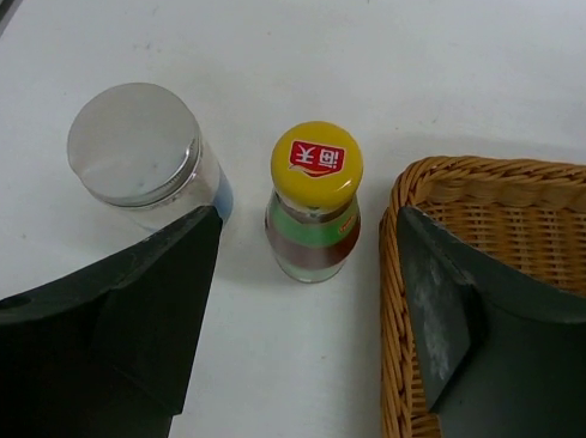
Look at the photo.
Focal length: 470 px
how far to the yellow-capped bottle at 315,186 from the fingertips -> 0.017 m away.
